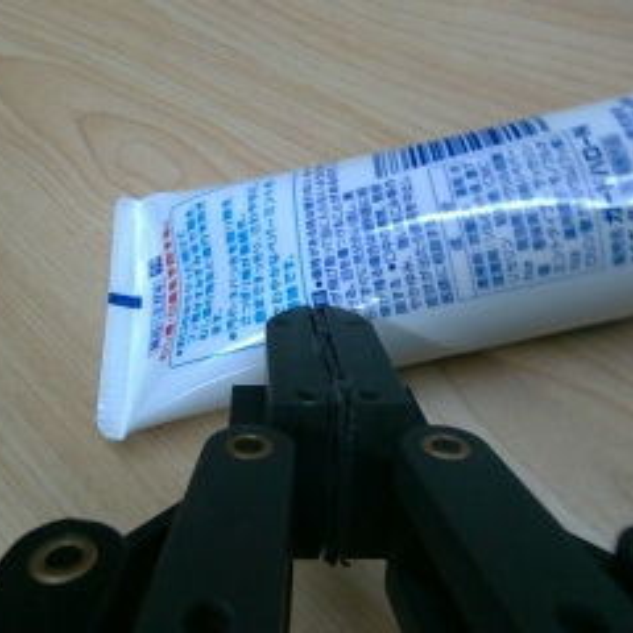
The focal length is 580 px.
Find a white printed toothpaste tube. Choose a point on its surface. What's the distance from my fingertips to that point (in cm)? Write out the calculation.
Where the fingertips would meet: pixel (310, 349), depth ≈ 11.2 cm
White printed toothpaste tube: pixel (539, 225), depth ≈ 10.0 cm
Ahead = object depth - fingertip depth = 10.0 - 11.2 = -1.2 cm
Right of the fingertips ≈ 3.9 cm
Down from the fingertips ≈ -2.2 cm
Straight-line distance = √(ahead² + right² + down²) = √((-1.2)² + 3.9² + (-2.2)²) = 4.6 cm
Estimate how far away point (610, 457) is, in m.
0.107
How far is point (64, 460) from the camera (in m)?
0.126
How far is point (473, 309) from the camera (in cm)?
10.8
